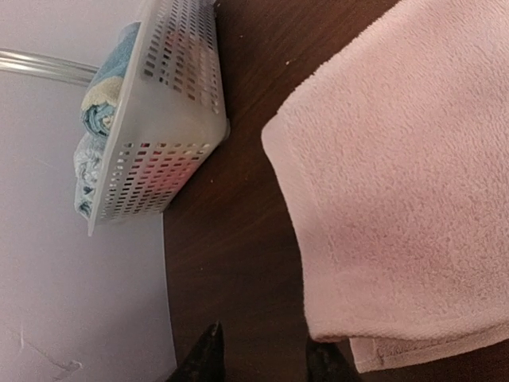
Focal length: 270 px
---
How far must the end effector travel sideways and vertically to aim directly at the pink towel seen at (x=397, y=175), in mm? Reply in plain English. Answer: It needs 56 mm to the right and 53 mm up.
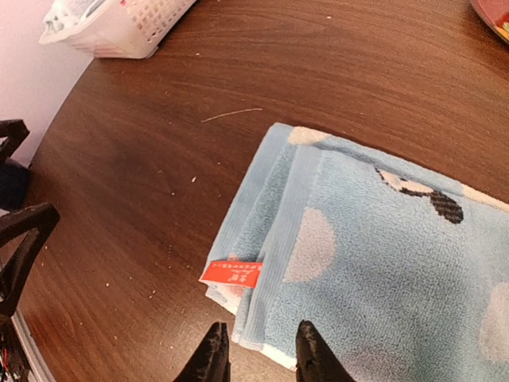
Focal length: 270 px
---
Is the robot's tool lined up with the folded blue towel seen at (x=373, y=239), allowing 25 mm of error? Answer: No
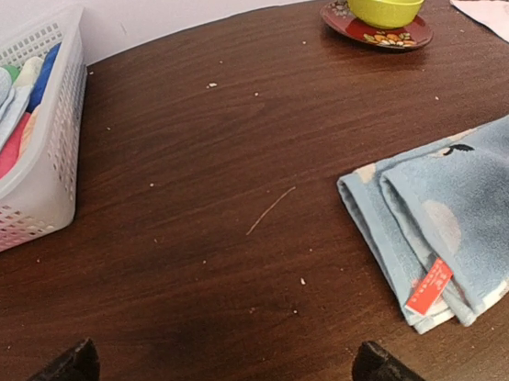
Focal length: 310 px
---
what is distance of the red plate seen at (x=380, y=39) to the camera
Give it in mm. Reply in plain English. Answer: I'd say 324 mm.
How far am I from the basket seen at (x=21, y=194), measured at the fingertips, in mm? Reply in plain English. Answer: 182 mm, roughly.
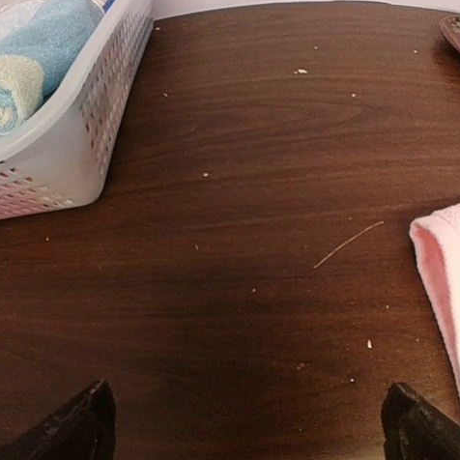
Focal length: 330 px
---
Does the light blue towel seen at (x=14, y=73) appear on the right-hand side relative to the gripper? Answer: No
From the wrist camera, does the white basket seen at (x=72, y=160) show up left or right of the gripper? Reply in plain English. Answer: Left, as far as I can tell.
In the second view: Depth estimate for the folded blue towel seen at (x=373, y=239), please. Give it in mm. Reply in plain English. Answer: I'd estimate 127 mm.
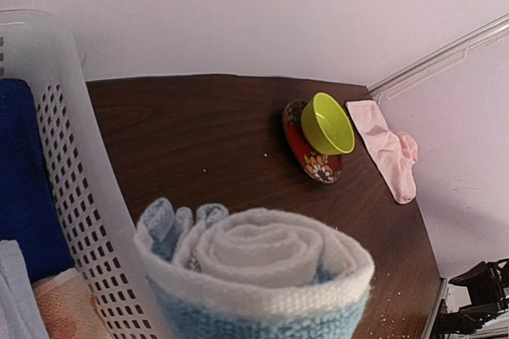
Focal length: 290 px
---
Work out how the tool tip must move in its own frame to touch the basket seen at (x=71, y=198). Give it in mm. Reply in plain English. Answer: 128 mm to the left, 12 mm up and 85 mm forward, gripper frame.
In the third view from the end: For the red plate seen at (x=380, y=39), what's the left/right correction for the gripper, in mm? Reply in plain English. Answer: My estimate is 199 mm to the right.
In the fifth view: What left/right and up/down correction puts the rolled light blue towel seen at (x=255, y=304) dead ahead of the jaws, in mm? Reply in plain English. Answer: The offset is 1 mm to the left and 45 mm up.
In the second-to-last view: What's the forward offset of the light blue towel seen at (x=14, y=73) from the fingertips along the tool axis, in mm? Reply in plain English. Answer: Roughly 79 mm.
